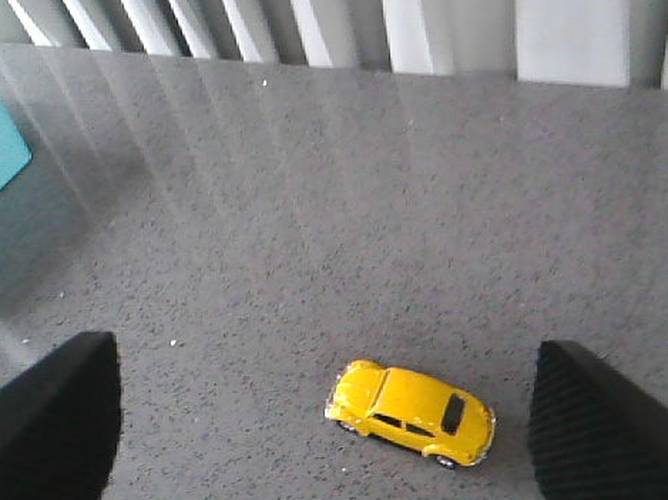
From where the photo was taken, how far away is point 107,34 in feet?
2.959

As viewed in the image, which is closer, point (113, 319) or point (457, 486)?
point (457, 486)

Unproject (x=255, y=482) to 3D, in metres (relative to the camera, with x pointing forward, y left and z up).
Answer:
(0.481, 0.053, -0.156)

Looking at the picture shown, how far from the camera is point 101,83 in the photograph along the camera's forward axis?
87.6 centimetres

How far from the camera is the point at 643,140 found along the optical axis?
609 mm

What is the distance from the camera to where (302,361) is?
536mm

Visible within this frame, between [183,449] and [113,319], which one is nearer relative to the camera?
[183,449]

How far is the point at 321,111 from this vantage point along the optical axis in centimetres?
73.5

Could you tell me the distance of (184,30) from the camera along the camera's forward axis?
0.841 metres

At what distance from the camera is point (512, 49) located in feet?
2.293

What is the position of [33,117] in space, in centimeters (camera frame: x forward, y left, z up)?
(85.8, 36.9, 16.3)

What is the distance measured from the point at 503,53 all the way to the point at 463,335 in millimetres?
329

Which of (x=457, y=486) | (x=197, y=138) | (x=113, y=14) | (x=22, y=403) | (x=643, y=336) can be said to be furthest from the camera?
(x=113, y=14)

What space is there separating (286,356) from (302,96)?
33.4 cm

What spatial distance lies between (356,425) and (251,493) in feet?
0.273

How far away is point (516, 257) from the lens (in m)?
0.556

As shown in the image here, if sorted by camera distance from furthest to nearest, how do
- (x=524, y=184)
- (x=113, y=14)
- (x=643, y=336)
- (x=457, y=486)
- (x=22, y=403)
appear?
(x=113, y=14) → (x=524, y=184) → (x=643, y=336) → (x=457, y=486) → (x=22, y=403)

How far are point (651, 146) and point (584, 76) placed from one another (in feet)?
0.367

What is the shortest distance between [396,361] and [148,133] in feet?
1.382

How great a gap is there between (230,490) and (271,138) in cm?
36.8

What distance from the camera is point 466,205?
60.2 cm

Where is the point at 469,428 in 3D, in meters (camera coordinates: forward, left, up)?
(0.451, -0.085, -0.112)

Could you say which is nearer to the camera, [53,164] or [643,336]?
[643,336]
